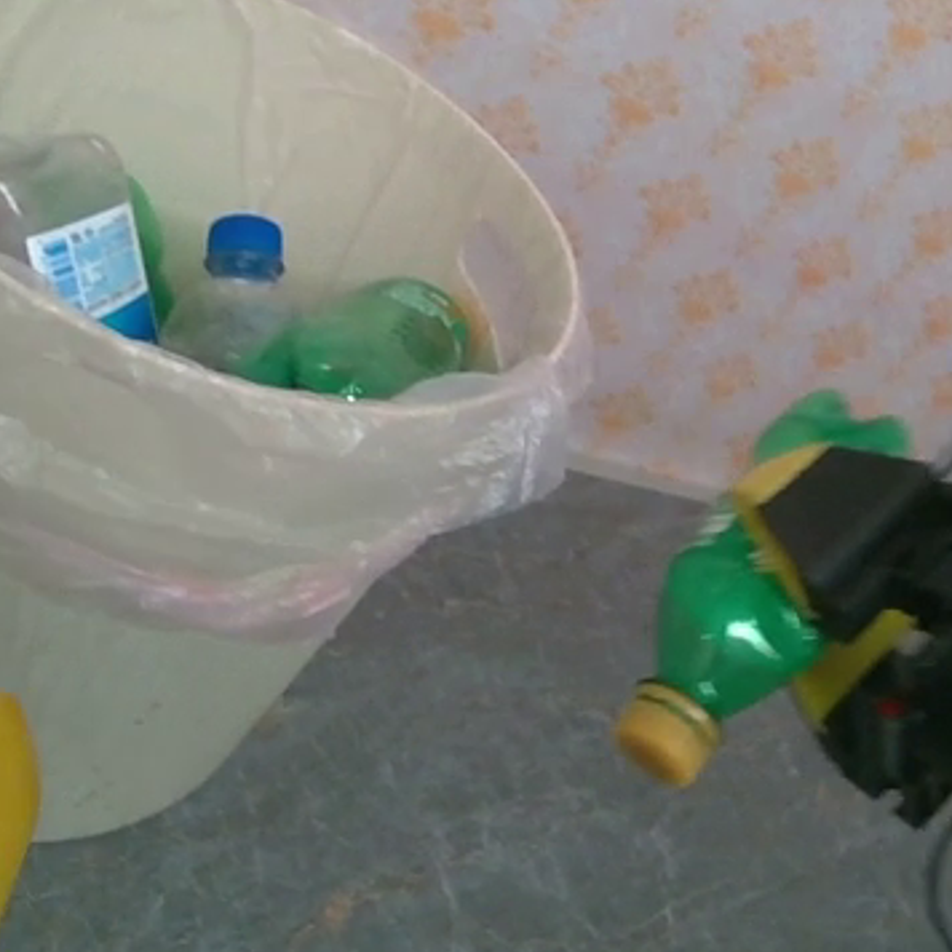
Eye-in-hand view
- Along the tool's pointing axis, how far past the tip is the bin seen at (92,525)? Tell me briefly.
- 172 millimetres along the approach axis.
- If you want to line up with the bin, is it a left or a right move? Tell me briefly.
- Left.
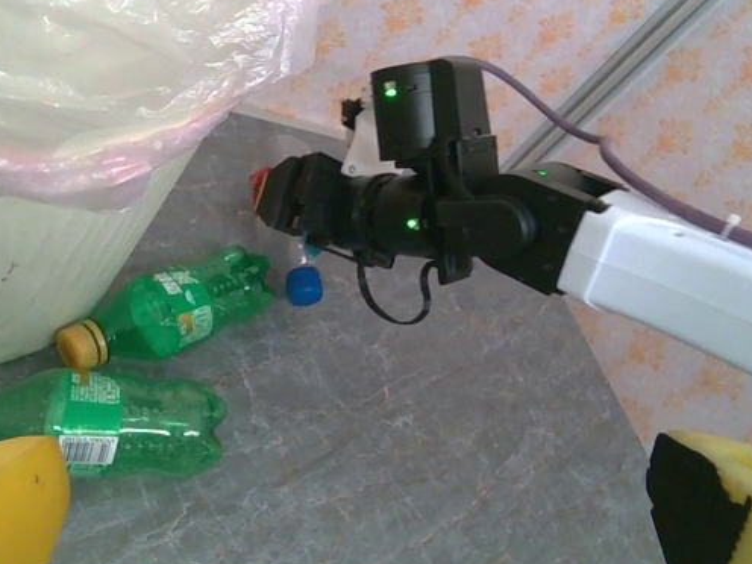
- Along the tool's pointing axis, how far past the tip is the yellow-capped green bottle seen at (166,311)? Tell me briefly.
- 273 millimetres along the approach axis.
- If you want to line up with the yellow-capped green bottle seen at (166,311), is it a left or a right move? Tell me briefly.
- Left.
